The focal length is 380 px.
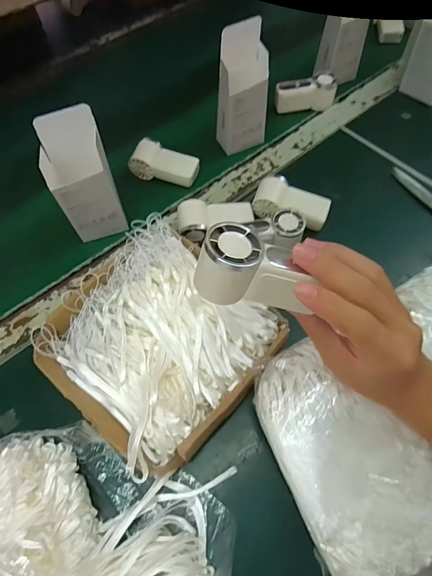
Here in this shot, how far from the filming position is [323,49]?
1.928 ft

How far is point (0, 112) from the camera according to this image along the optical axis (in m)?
0.650

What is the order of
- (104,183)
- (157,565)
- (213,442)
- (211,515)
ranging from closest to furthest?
(157,565)
(211,515)
(213,442)
(104,183)

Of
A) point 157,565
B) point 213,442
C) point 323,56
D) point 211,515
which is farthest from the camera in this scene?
point 323,56

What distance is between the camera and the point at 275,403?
33.6 centimetres

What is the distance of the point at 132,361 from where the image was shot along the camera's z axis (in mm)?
388

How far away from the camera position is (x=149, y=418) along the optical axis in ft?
1.153

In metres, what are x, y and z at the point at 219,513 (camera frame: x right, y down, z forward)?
(0.003, 0.202, 0.340)

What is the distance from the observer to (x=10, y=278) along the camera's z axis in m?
0.531

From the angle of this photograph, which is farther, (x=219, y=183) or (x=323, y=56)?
(x=323, y=56)

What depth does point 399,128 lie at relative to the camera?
1.848ft

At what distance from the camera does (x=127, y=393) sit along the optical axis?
1.216ft

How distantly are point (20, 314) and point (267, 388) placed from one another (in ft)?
0.975

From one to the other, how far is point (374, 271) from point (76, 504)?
311 millimetres

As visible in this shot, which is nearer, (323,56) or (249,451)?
(249,451)

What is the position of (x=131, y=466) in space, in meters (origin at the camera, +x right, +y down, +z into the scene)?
(-0.072, 0.152, 0.322)

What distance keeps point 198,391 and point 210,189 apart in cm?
28.9

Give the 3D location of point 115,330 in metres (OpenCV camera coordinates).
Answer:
(-0.102, 0.044, 0.386)

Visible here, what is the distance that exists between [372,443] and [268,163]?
15.06 inches

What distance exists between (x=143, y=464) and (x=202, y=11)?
0.848 meters

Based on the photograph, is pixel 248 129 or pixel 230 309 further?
pixel 248 129

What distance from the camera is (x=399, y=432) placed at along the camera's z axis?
32.6 cm
